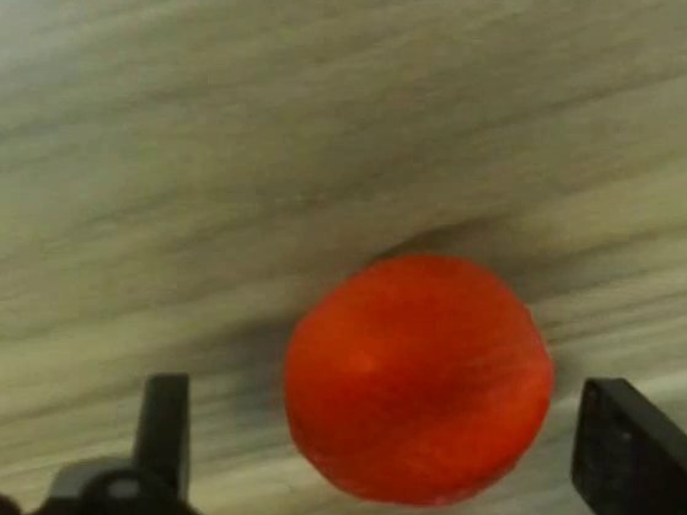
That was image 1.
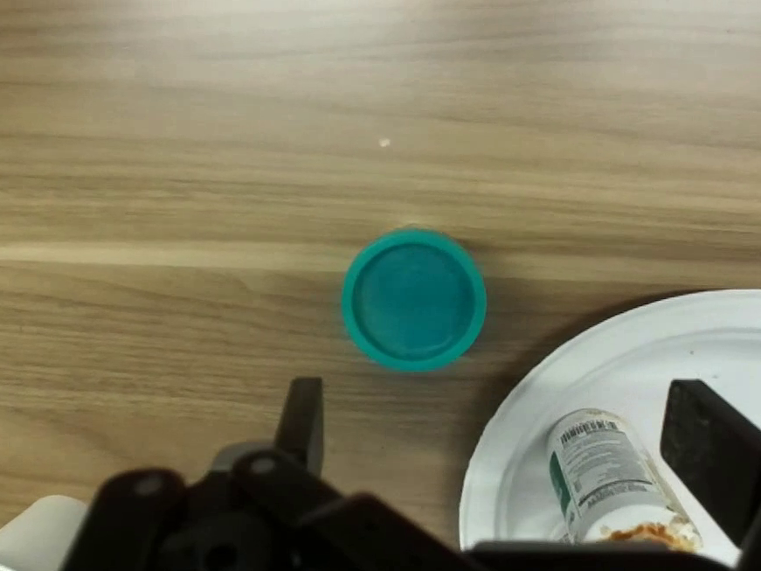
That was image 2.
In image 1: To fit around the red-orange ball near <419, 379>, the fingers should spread 0.04 metres.
